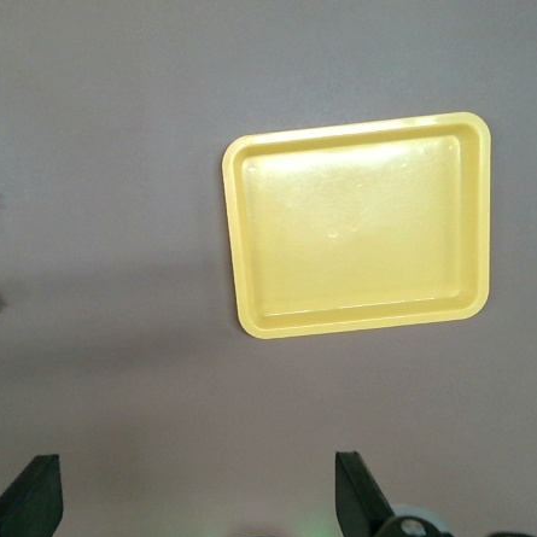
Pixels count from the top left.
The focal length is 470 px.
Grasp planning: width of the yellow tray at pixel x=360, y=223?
33.2 cm
